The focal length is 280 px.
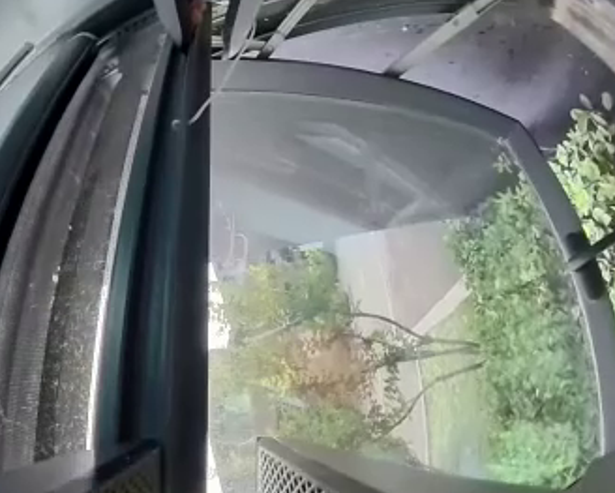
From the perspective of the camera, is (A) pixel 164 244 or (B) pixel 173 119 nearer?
(A) pixel 164 244

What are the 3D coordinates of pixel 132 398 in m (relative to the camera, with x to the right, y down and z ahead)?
(-0.069, 0.062, 0.089)

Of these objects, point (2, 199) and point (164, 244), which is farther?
point (2, 199)

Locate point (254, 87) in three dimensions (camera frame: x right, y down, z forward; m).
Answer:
(-0.074, -0.265, 0.450)

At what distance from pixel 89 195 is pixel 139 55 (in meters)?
0.277

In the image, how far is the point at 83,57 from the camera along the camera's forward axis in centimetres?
28.3

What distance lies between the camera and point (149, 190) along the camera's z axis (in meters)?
0.132

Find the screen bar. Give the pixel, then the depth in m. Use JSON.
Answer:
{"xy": [177, 291], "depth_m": 0.114}

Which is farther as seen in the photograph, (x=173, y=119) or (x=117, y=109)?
(x=117, y=109)

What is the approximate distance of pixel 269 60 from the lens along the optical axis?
1.401 ft

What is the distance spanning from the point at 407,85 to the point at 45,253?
1.921 feet

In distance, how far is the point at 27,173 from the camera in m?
0.177

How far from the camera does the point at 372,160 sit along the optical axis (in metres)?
0.632

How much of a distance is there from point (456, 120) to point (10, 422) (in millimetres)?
774

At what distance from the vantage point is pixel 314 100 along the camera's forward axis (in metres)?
0.493

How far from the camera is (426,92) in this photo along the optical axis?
51.6 centimetres

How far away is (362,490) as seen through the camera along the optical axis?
62mm

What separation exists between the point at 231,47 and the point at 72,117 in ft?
0.588
